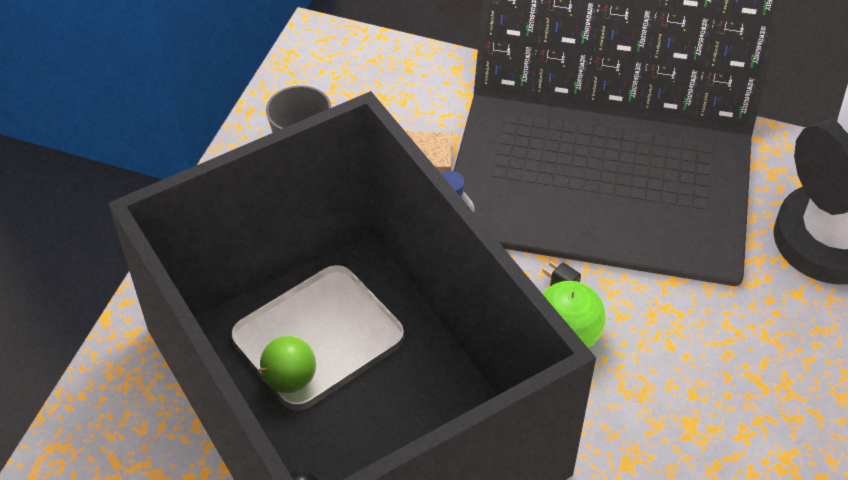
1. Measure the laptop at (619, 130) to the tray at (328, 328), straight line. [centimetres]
Approximately 47 cm.
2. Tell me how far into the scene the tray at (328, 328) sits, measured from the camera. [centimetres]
Approximately 136 cm.
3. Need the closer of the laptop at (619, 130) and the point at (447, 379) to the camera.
The point at (447, 379).
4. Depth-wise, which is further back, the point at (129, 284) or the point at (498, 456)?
The point at (129, 284).
